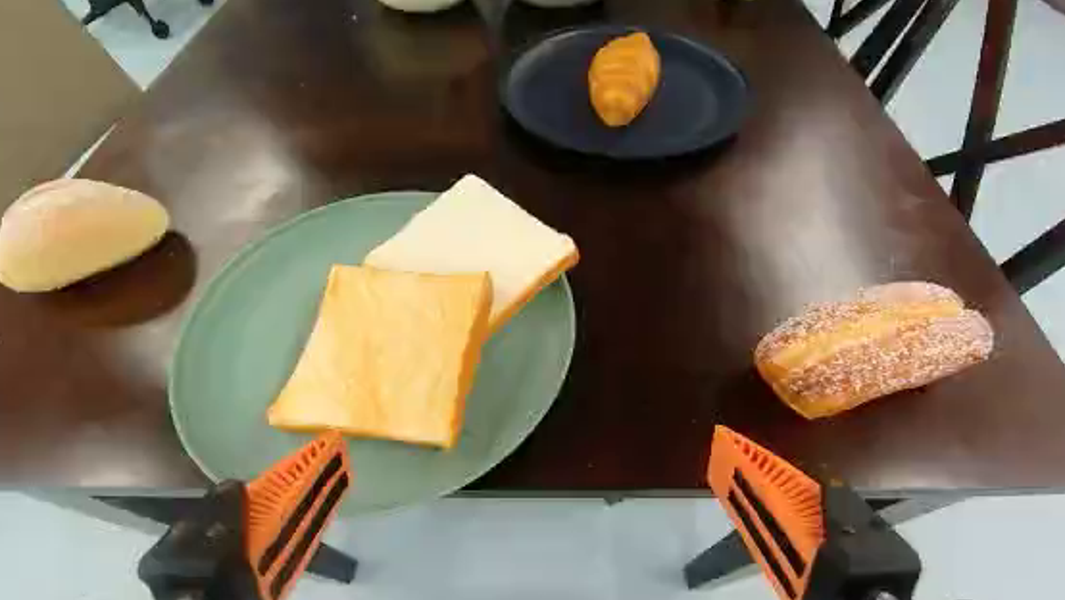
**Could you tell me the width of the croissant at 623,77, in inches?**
Somewhere near 2.6 in.

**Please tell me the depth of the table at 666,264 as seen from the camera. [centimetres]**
Close to 34.2 cm.

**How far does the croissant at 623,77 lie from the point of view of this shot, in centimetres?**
Somewhere near 41.8 cm.

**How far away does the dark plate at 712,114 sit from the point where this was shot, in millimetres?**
Roughly 445 mm from the viewpoint.

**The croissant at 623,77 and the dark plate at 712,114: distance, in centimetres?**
That's roughly 9.8 cm.

